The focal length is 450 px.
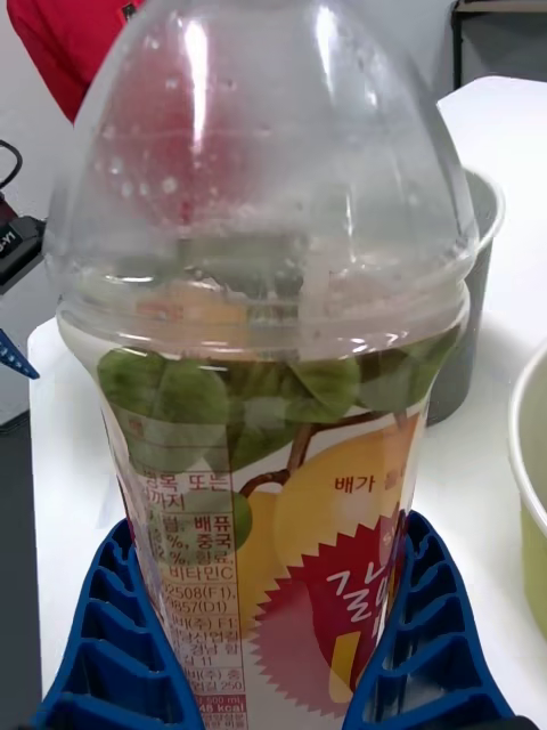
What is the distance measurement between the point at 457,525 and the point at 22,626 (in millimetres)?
1419

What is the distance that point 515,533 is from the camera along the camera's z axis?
15.91 inches

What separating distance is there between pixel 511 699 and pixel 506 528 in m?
0.132

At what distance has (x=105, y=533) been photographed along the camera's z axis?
1.757 ft

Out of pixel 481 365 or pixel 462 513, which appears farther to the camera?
pixel 481 365

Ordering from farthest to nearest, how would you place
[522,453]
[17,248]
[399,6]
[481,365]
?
[399,6] → [481,365] → [17,248] → [522,453]

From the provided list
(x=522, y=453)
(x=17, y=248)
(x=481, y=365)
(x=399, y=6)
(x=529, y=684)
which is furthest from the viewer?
(x=399, y=6)

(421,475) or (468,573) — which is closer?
(468,573)

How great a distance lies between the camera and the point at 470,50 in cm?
179.1

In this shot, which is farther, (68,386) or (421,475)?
(68,386)

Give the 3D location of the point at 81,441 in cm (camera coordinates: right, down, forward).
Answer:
(-27.5, 10.8, 65.5)

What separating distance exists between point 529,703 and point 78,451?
578 mm

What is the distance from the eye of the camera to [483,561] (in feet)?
1.304

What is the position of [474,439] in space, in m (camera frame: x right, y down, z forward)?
(0.219, 0.076, 0.475)

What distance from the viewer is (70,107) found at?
44.53 inches

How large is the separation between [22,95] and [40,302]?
72.6 centimetres

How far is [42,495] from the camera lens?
0.601 m

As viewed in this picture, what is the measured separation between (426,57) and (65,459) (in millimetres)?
1972

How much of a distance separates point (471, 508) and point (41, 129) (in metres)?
1.607

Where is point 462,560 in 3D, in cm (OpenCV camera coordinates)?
(17.5, 17.4, 40.3)

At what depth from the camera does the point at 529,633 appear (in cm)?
35.4

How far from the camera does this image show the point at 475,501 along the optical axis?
1.423 ft

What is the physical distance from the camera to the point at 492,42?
5.644 ft
